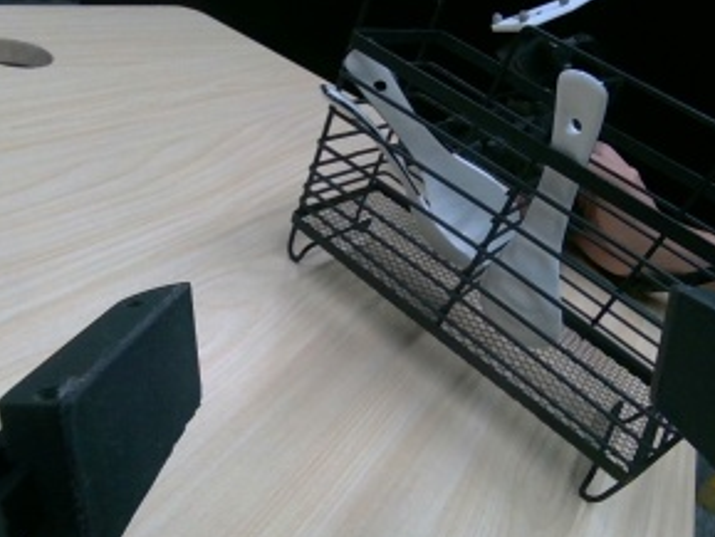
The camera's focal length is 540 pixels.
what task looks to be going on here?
handling utensils in a wire rack

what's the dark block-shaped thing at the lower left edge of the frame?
a gripper finger

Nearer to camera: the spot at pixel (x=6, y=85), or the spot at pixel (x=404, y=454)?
spot at pixel (x=404, y=454)

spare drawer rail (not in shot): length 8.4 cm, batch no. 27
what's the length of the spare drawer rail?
The spare drawer rail is 8.4 cm long.

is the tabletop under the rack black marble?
no, it's light wood-grain

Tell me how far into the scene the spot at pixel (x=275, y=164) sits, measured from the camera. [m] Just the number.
0.384

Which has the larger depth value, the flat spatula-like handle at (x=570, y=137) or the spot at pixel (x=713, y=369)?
flat spatula-like handle at (x=570, y=137)

